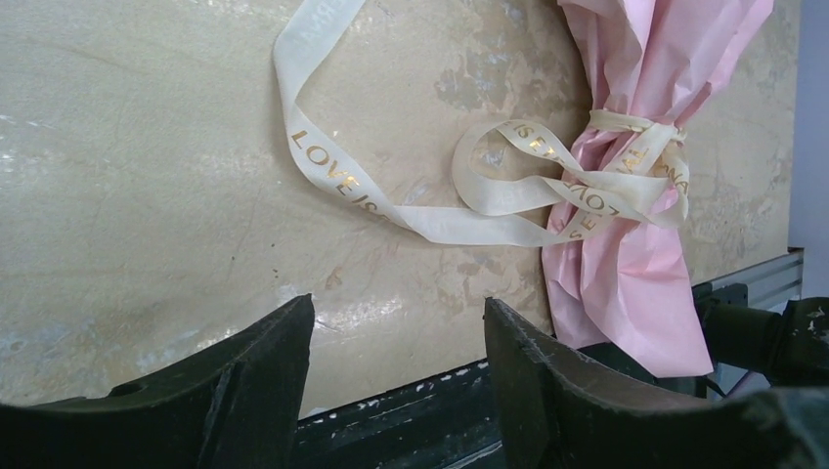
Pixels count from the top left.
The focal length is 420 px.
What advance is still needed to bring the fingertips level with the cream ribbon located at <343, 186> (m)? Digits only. 0.081
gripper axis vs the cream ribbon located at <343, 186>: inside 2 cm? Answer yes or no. No.
